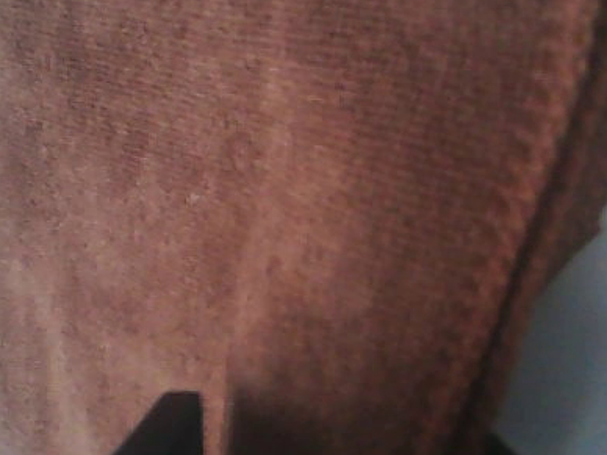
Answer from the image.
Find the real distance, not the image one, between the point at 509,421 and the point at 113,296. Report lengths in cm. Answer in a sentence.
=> A straight line from the point at 509,421 to the point at 113,296 would be 7.8 centimeters long.
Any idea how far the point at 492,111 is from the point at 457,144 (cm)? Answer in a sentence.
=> Taking depth into account, the point at 492,111 and the point at 457,144 are 0.5 centimeters apart.
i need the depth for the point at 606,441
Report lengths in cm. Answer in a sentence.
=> Measured from the camera, the point at 606,441 is 11.8 centimeters away.
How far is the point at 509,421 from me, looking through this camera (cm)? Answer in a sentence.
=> The camera is separated from the point at 509,421 by 12.5 centimeters.
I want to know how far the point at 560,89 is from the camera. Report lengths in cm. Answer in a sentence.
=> The distance from the camera to the point at 560,89 is 8.6 centimeters.
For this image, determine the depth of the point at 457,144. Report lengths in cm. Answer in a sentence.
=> In camera coordinates, the point at 457,144 has a depth of 9.2 centimeters.
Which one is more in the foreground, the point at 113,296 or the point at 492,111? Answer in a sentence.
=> Depth-wise, of the point at 113,296 and the point at 492,111, the nearer is the point at 492,111.
